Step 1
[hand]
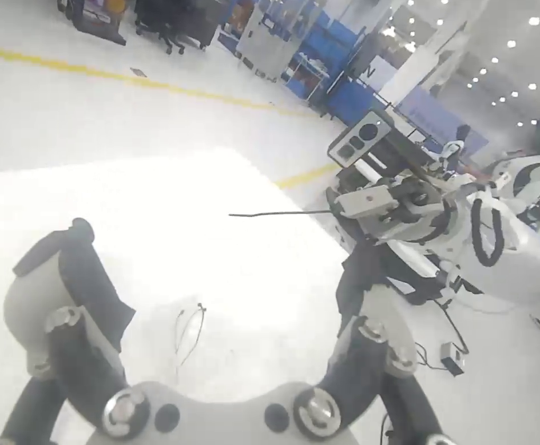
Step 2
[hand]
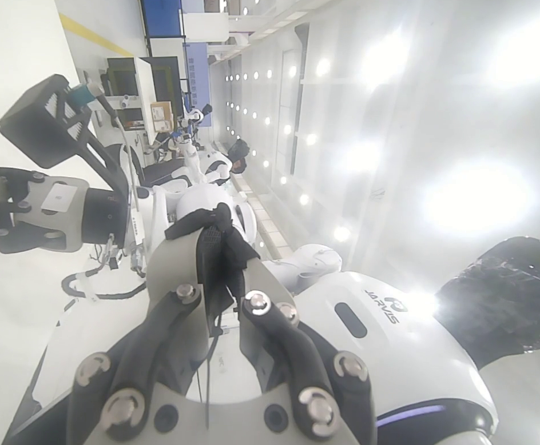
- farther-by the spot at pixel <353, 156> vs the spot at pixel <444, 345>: 4.40 m.
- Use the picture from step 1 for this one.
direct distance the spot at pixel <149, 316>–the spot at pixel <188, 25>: 4.39 m.
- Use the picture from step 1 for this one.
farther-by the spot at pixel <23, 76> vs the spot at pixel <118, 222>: 1.00 m.
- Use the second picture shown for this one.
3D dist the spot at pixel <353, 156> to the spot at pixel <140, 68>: 3.84 m.
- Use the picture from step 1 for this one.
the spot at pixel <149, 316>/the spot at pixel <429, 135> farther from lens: The spot at pixel <429, 135>.
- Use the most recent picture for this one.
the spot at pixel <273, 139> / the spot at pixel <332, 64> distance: 2.31 m.
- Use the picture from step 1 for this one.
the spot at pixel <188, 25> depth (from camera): 3.52 m.
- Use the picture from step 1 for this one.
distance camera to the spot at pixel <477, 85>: 5.62 m.
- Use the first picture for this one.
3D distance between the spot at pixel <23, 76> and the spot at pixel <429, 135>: 6.18 m.
